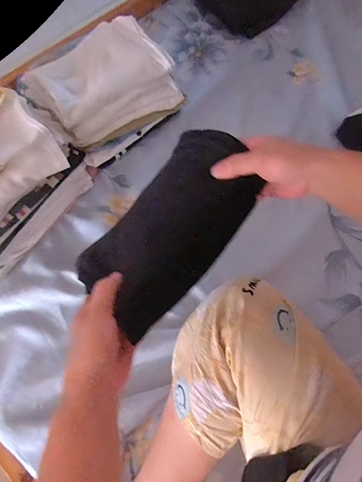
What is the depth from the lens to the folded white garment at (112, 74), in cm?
60.4
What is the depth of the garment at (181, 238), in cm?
34.9
